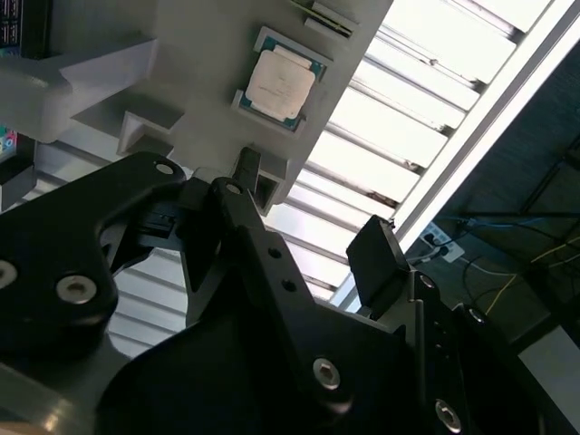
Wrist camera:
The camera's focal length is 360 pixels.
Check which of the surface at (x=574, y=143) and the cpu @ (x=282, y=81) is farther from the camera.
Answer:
The surface at (x=574, y=143).
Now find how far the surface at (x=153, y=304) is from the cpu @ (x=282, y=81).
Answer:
30.0 cm.
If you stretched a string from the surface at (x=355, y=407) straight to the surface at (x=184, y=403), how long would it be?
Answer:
3.0 cm.
